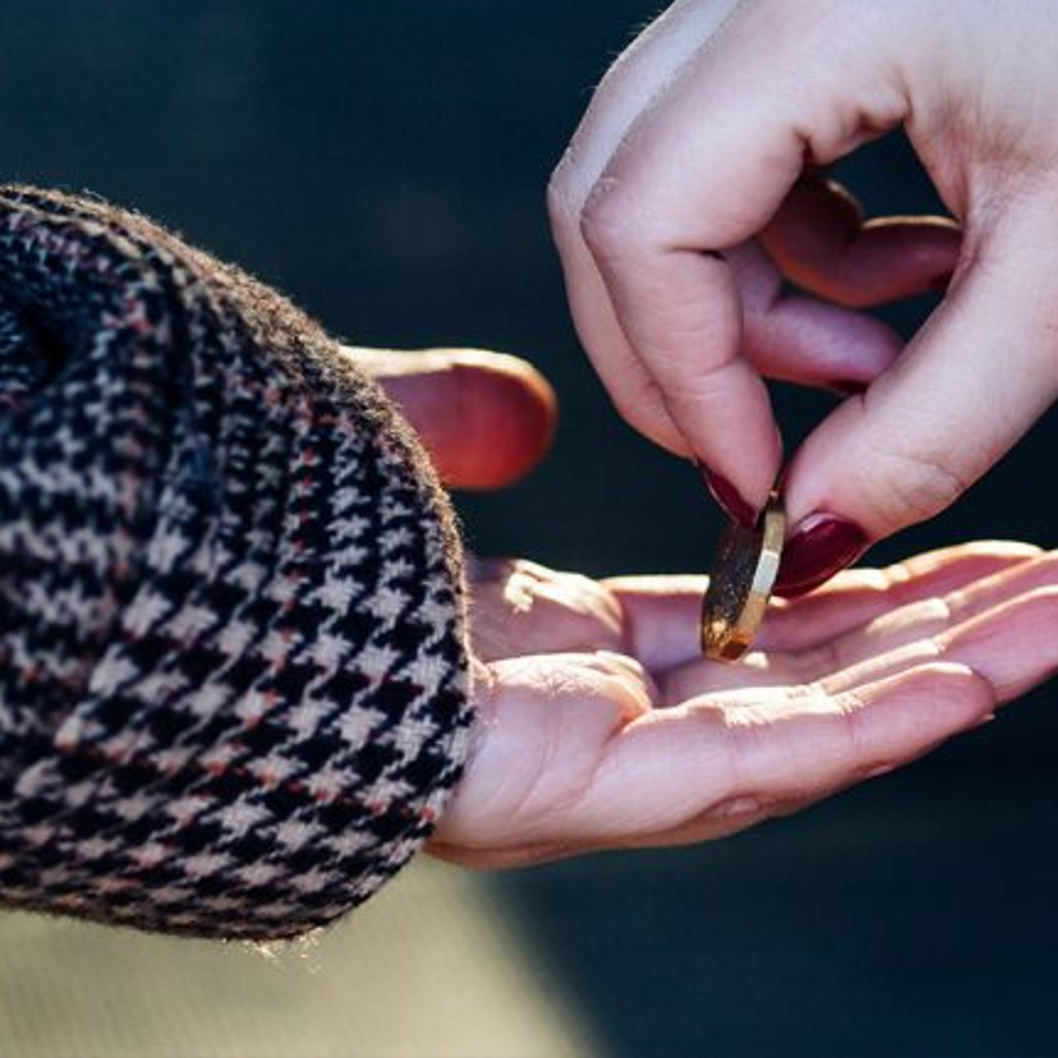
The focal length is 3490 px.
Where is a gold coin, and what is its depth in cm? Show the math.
Location: (742, 583)
Endpoints: (715, 656), (774, 492)
Size in the image = √((774 - 715)² + (656 - 492)²) = 174 px
True size ≈ 2.2 cm
Distance = focal length × true size / size in the image = 3490 × 2.2 / 174 = 44.1 cm
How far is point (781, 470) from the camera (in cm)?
44.0
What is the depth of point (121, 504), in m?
0.374
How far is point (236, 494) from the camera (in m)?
0.389
